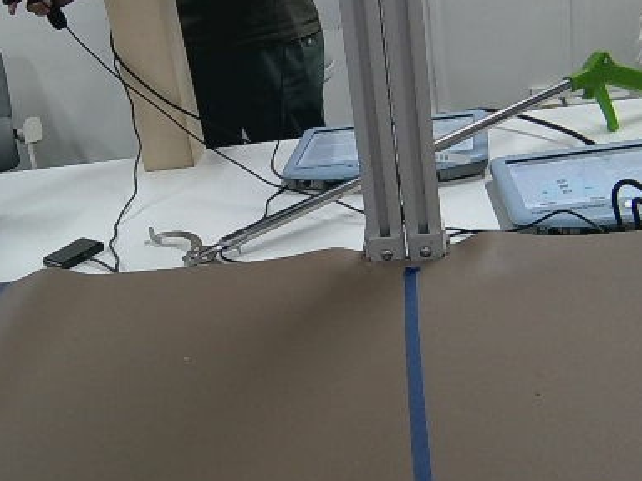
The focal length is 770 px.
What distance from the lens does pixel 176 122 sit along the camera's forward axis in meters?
1.292

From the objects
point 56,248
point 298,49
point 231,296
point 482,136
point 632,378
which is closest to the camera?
point 632,378

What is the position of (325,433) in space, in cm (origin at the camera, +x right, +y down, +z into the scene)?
(0.2, 12.1, 49.3)

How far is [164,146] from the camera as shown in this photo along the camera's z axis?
4.297 feet

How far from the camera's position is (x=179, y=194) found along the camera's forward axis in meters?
1.209

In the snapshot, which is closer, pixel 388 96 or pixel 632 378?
pixel 632 378

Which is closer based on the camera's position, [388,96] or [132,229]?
[388,96]

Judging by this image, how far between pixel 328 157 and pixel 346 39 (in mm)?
593

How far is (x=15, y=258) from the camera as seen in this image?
1064mm

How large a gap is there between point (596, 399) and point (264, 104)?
47.48 inches

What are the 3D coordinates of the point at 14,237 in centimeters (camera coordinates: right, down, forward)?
(-46.7, -0.3, 113.7)

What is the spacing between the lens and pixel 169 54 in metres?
1.250

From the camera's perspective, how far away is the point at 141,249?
3.404 ft

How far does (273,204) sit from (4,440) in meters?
0.640

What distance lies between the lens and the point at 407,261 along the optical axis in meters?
0.674

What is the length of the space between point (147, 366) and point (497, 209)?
55.1 cm

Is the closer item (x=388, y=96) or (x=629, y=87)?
(x=388, y=96)

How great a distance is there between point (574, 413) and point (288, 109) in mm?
1226

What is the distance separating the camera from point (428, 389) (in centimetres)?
51.9

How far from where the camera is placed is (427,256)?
67.0 cm

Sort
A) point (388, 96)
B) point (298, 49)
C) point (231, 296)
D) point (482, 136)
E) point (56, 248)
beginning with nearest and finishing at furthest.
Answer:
point (388, 96), point (231, 296), point (56, 248), point (482, 136), point (298, 49)

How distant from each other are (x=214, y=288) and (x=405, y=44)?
267mm

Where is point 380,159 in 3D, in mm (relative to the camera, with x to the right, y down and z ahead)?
(48, -66, 635)
